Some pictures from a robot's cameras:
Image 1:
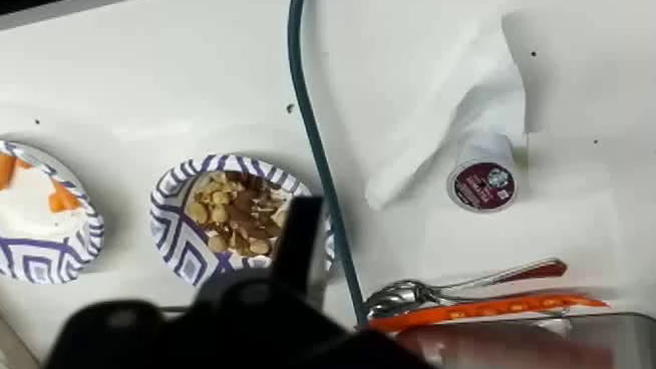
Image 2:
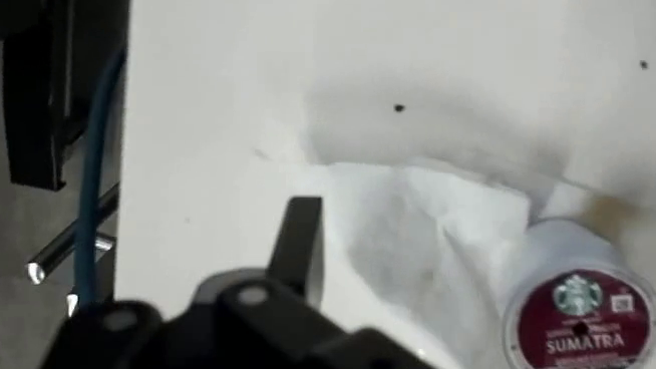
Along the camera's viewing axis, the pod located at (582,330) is 23 centimeters out.
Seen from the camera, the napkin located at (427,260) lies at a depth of 25 centimeters.
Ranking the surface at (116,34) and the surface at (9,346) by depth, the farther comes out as the surface at (9,346).
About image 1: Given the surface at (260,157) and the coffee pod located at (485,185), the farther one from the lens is the surface at (260,157).
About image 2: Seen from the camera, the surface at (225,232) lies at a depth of 28 centimeters.
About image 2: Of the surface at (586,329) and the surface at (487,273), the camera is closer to the surface at (586,329).
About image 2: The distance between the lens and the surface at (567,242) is 23 centimeters.
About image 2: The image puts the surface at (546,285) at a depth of 22 centimeters.
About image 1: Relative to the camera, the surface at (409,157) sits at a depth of 51 centimeters.
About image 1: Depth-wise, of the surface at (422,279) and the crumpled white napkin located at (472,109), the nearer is the crumpled white napkin located at (472,109).
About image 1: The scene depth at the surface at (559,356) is 57 centimeters.
